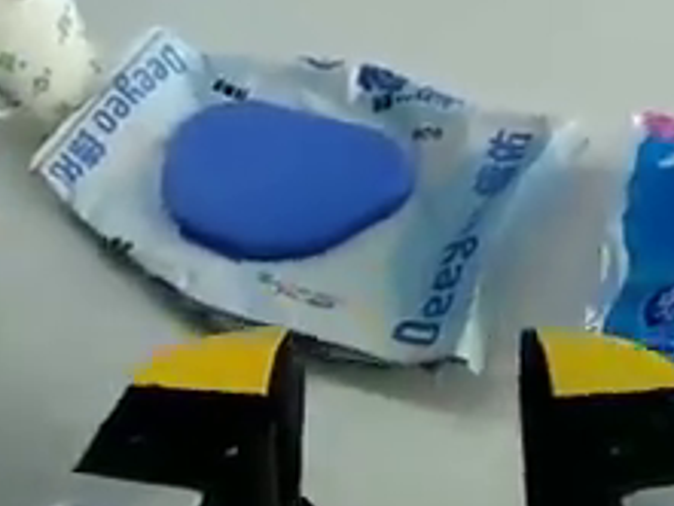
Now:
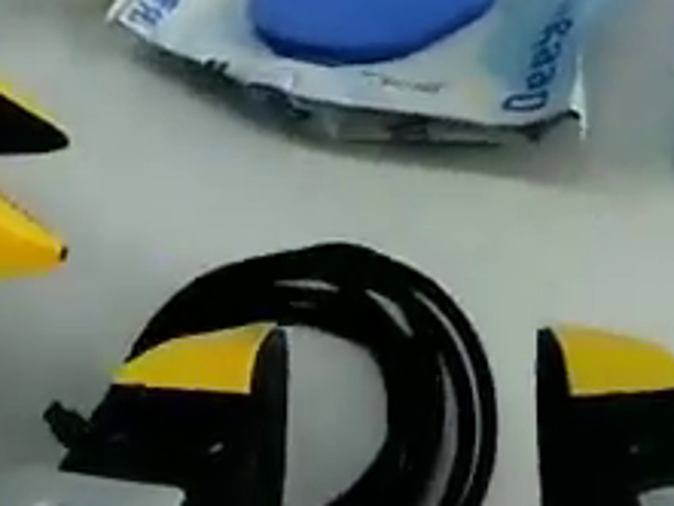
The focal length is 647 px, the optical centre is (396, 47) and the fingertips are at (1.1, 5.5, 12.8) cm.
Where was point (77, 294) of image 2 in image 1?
[1, 427]
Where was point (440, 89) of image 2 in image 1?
[334, 306]
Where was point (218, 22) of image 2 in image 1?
[132, 192]
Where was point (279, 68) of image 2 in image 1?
[179, 260]
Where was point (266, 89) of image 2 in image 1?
[163, 284]
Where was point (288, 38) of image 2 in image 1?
[194, 222]
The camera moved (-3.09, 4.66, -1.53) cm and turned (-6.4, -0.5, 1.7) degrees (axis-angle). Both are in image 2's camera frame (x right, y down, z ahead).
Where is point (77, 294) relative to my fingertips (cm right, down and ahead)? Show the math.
In image 1: (1, 427)
Lens distortion: too large to triangulate
Estimated depth ≈ 20.7 cm
Right of the camera ≈ -11.9 cm
Down from the camera ≈ 9.2 cm
From the fingertips = (right, down, depth) - fingertips = (-11.9, 9.2, 20.7) - (1.1, 5.5, 12.8) = (-13.0, 3.7, 7.9) cm
Between the fingers? no
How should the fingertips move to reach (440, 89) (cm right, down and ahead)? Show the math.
In image 1: (334, 306)
Lens distortion: too large to triangulate
Estimated depth ≈ 22.4 cm
Right of the camera = (x - centre x) * depth / focal length = (440 - 396) * 22.4 / 647 = 1.5 cm
Down from the camera = (y - centre y) * depth / focal length = (89 - 47) * 22.4 / 647 = 1.5 cm
From the fingertips = (right, down, depth) - fingertips = (1.5, 1.5, 22.4) - (1.1, 5.5, 12.8) = (0.4, -4.0, 9.6) cm
Between the fingers? no
